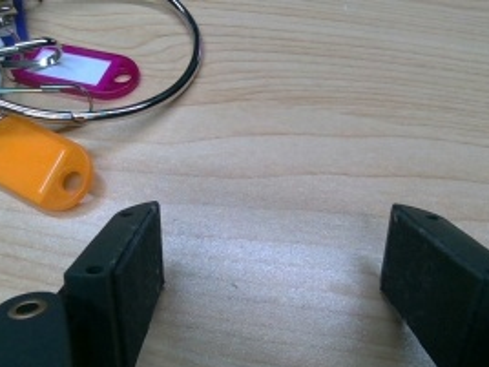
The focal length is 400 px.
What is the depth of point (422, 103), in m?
0.14
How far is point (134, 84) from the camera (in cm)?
14.2
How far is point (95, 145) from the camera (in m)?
0.13
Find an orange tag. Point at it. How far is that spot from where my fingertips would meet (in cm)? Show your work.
Where the fingertips would meet: at (271, 242), depth ≈ 11.2 cm
Orange tag: at (30, 165), depth ≈ 11.8 cm
Forward = object depth − fingertip depth = 11.8 − 11.2 = 0.6 cm
Right of the fingertips ≈ -7.2 cm
Down from the fingertips ≈ -2.3 cm
Straight-line distance = √(forward² + right² + down²) = √(0.6² + (-7.2)² + (-2.3)²) = 7.6 cm
